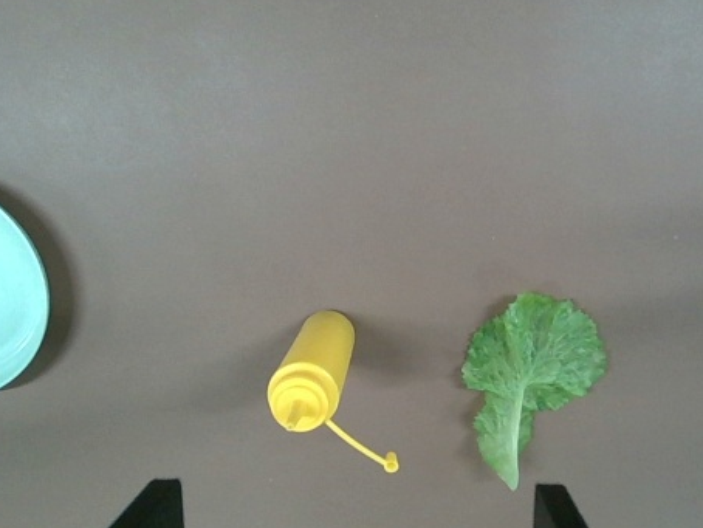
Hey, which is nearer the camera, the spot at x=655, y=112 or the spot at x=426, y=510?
the spot at x=655, y=112
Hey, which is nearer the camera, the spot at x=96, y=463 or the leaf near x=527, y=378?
the leaf near x=527, y=378
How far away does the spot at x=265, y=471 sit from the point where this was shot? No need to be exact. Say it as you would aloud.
fifty-six centimetres
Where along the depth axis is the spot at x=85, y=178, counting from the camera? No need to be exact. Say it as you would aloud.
fifty-two centimetres
